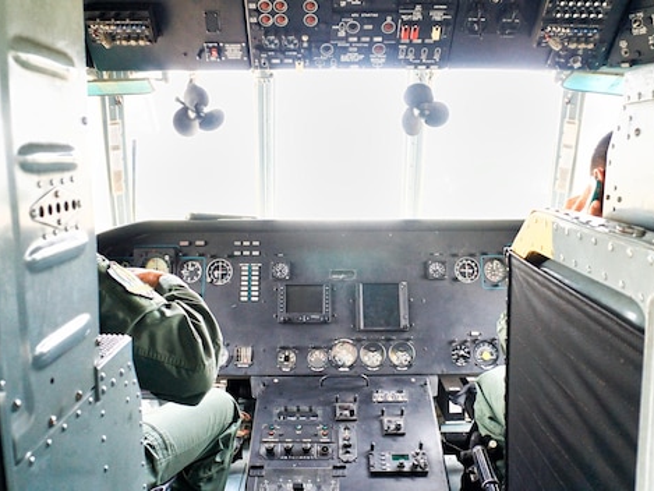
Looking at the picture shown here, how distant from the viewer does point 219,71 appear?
9.17 feet

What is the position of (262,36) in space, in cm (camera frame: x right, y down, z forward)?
(-26, -84, 258)

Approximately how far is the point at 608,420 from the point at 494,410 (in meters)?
1.59

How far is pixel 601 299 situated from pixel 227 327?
2279 mm

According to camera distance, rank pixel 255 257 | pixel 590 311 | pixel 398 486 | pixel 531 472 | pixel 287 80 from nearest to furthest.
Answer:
pixel 590 311 < pixel 531 472 < pixel 398 486 < pixel 255 257 < pixel 287 80

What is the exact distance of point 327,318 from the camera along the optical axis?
121 inches

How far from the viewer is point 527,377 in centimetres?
145

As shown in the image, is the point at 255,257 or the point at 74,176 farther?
the point at 255,257

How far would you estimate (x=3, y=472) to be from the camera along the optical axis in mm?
876

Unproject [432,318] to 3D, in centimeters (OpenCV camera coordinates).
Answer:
(51, 35, 310)

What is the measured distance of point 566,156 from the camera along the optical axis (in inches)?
177

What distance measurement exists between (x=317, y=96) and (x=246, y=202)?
1046 millimetres

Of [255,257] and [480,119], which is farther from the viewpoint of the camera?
[480,119]

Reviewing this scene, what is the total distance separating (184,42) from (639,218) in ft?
6.59

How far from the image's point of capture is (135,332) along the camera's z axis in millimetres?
1492

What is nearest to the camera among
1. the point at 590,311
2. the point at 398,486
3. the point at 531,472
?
the point at 590,311

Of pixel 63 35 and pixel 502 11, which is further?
pixel 502 11

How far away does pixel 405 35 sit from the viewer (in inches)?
102

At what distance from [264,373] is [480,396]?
3.29 ft

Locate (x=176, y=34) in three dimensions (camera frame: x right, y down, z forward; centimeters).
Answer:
(-60, -85, 258)

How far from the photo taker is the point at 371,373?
302 centimetres

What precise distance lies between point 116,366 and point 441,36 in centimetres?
191

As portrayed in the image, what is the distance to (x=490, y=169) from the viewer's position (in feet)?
15.7
